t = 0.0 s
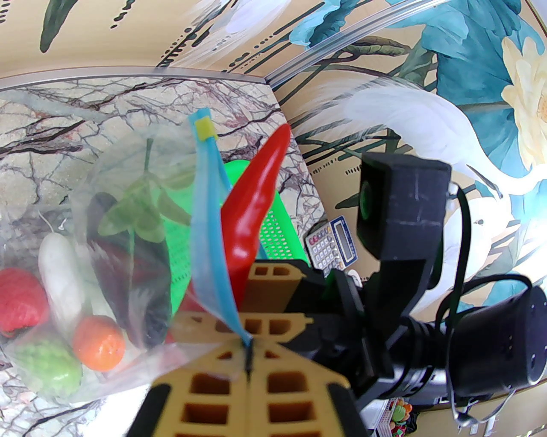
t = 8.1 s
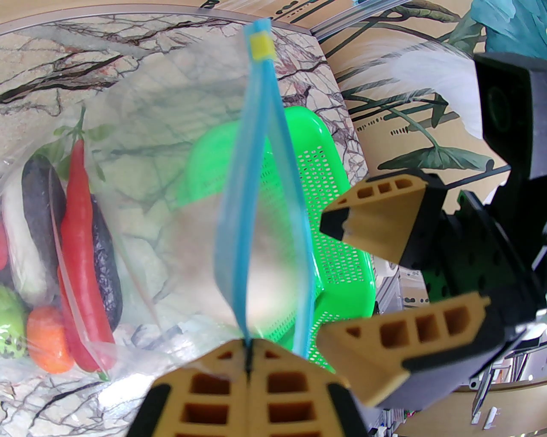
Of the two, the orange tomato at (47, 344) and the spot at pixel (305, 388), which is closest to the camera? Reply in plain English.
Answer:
From the camera's viewpoint, the closer of the orange tomato at (47, 344) and the spot at pixel (305, 388) is the spot at pixel (305, 388).
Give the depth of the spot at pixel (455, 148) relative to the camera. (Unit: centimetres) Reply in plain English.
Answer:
In camera coordinates, the spot at pixel (455, 148) has a depth of 57.5 centimetres.
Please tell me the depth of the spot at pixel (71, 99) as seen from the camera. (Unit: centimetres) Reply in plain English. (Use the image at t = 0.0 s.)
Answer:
The spot at pixel (71, 99) has a depth from the camera of 34.1 centimetres.
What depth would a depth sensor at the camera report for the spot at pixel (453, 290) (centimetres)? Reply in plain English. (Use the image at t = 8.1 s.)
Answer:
The spot at pixel (453, 290) sits 11.9 centimetres from the camera.
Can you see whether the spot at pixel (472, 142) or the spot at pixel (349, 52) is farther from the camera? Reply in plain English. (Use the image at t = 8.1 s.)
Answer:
Between the spot at pixel (472, 142) and the spot at pixel (349, 52), the one lying at greater depth is the spot at pixel (349, 52).
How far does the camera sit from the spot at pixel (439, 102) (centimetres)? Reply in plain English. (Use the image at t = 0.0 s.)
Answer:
The spot at pixel (439, 102) appears at a camera distance of 56.7 centimetres.
